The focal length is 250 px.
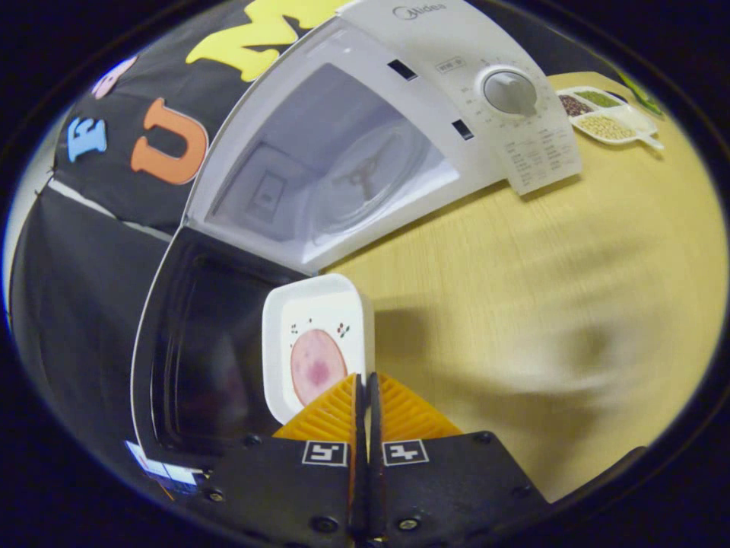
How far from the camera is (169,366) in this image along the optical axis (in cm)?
18.8

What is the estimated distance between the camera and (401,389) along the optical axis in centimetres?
11.8

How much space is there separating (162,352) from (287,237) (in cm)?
26.3

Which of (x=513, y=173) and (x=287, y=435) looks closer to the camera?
(x=287, y=435)

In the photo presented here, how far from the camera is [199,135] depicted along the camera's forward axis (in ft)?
1.308

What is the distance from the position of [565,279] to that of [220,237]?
0.398m

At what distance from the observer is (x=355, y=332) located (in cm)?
17.3

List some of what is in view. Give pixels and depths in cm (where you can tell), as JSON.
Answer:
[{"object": "open microwave", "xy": [356, 144]}, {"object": "white food tray", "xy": [317, 346], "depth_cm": 19.4}]

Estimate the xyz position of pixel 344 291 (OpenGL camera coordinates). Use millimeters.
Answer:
(-16, -16, -189)

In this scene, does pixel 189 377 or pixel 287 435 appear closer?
pixel 287 435

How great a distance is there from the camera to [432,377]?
190mm

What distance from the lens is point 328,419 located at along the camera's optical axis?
0.298ft

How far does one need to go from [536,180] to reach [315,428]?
0.774 feet

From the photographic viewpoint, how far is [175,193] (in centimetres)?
51.9

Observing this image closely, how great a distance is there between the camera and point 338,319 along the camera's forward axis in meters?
0.188

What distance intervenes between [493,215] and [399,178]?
11.5cm

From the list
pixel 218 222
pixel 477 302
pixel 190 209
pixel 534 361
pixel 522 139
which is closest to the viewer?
pixel 522 139

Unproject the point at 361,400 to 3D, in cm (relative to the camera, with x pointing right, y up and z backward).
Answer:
(-0.1, -7.7, -11.5)
